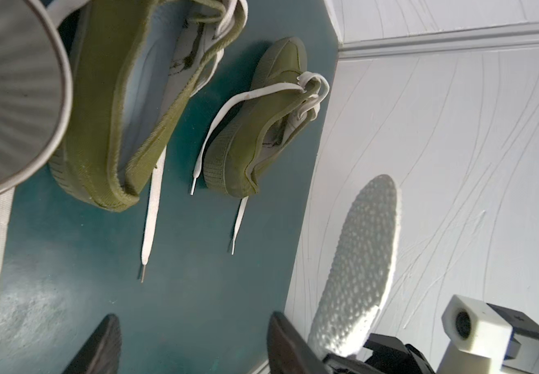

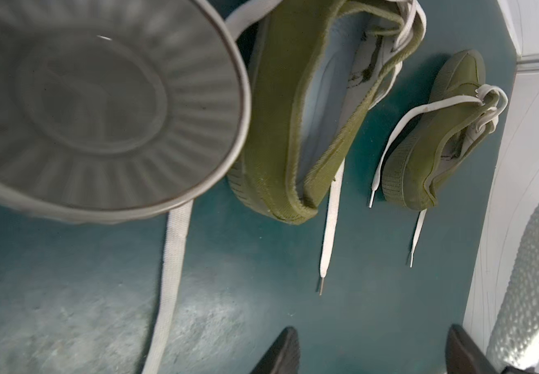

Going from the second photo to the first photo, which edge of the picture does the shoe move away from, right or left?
Right
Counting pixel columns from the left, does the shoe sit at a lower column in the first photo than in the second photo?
Yes
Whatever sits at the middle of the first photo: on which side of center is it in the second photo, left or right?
Right
